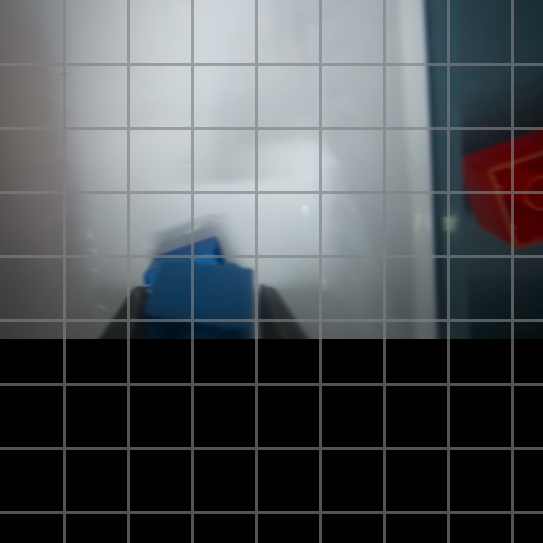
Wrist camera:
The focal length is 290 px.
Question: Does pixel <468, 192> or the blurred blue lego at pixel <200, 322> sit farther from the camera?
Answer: My answer is pixel <468, 192>.

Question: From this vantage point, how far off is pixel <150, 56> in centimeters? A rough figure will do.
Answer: I'd estimate 14 centimeters.

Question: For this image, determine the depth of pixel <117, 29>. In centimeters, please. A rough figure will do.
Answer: I'd estimate 13 centimeters.

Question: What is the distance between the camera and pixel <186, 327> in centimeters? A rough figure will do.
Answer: About 8 centimeters.

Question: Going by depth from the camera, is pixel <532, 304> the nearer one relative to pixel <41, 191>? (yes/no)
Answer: No.

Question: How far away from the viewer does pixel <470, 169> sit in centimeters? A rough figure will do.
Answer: I'd say 14 centimeters.

